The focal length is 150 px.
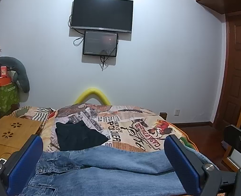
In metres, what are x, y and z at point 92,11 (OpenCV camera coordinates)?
(-0.317, -1.046, 1.524)

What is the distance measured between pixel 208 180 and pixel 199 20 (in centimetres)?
254.0

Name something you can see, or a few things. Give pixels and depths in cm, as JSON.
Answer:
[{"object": "folded black garment", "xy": [78, 137], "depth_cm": 75.2}, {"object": "wooden lap desk", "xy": [3, 141], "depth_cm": 59.8}]

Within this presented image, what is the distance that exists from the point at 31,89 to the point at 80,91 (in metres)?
0.688

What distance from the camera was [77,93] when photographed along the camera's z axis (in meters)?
1.825

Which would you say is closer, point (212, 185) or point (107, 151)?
point (212, 185)

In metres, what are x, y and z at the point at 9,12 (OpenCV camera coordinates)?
(-1.502, -1.197, 1.319)

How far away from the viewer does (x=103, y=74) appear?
1.825 m

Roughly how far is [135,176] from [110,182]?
11.1 cm

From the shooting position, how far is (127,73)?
1.883 metres

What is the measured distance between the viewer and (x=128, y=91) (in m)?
1.949

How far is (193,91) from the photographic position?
7.066 feet

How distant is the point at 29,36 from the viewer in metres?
1.493

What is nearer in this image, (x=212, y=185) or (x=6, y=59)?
(x=212, y=185)

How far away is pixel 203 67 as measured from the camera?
6.824 ft

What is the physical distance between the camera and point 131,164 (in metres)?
0.515

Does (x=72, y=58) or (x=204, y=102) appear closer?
(x=72, y=58)

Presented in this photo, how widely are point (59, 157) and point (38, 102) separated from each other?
4.975ft
